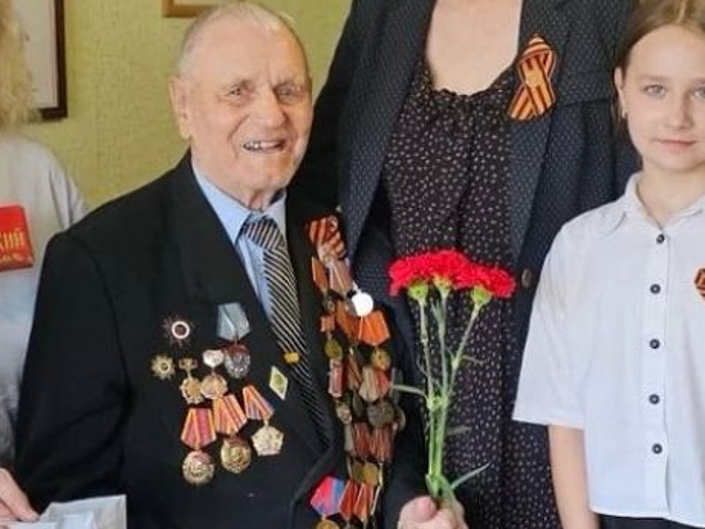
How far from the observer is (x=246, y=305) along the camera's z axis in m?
1.81

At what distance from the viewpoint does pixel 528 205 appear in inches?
75.0

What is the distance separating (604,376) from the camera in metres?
1.78

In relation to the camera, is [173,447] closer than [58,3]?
Yes

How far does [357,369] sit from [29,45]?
150 centimetres

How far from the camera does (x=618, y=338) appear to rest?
1.78 m

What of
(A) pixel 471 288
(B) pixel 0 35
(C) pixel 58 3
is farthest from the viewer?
(C) pixel 58 3

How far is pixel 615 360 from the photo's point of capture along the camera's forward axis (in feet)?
5.83

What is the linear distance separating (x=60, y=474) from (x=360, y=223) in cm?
56

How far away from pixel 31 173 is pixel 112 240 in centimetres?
40

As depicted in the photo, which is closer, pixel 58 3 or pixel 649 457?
pixel 649 457

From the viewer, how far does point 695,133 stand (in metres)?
1.76

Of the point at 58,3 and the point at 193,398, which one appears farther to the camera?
the point at 58,3

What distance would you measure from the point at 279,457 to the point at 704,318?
566 mm

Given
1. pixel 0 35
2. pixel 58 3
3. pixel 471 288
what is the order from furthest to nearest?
pixel 58 3 > pixel 0 35 > pixel 471 288

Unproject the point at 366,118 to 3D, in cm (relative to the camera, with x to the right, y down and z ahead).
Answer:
(2, -21, 201)

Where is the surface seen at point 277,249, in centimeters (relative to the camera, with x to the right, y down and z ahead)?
(-10, -2, 187)

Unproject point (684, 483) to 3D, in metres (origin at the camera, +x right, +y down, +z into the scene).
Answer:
(0.42, 0.28, 1.77)

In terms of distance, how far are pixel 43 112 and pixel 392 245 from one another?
1417 mm

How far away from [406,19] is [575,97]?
0.97ft

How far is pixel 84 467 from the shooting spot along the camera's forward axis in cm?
175

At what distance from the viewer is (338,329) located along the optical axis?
6.24 feet

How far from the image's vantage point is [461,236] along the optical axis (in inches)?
76.1
